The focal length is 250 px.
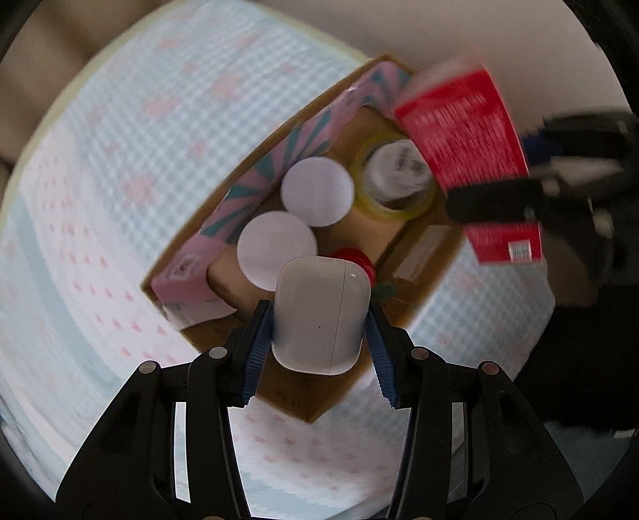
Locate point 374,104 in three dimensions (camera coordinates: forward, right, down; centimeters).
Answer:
(26.4, 6.8, -18.2)

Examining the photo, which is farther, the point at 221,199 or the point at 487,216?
the point at 221,199

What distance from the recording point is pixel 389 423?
260mm

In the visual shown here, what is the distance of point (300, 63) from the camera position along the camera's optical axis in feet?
0.89

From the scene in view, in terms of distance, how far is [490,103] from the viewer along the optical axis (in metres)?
0.07

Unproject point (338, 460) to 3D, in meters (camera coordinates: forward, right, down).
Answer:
(0.248, 0.026, 0.289)

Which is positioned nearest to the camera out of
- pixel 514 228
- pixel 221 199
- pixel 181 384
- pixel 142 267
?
pixel 181 384

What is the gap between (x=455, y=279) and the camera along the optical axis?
0.28 metres

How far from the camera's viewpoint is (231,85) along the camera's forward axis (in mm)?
259

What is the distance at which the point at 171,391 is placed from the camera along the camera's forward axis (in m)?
0.06

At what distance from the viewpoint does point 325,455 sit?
24.7 centimetres

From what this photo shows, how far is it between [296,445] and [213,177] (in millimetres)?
347

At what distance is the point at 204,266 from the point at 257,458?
26.6cm

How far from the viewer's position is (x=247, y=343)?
0.272 ft

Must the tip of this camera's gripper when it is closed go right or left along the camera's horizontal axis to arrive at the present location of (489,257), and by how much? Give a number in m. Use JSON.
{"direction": "right", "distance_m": 0.096}

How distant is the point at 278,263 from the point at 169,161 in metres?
0.20

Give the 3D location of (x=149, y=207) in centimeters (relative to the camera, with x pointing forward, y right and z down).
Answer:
(24.4, -20.5, -5.1)

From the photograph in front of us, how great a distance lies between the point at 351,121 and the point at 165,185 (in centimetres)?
23.7

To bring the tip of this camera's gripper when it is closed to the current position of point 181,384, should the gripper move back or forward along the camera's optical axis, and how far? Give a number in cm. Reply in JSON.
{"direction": "back", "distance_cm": 6.7}

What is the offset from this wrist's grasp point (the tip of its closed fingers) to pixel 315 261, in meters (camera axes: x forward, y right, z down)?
(-0.013, -0.002, -0.030)

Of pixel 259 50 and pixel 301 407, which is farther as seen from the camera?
pixel 259 50

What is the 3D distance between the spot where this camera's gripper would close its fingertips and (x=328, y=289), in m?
0.03

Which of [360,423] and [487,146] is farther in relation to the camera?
[360,423]

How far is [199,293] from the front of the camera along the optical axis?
0.697ft

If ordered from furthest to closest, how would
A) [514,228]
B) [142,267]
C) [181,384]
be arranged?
1. [142,267]
2. [514,228]
3. [181,384]

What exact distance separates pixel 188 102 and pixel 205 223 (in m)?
0.22

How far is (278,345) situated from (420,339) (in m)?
0.22
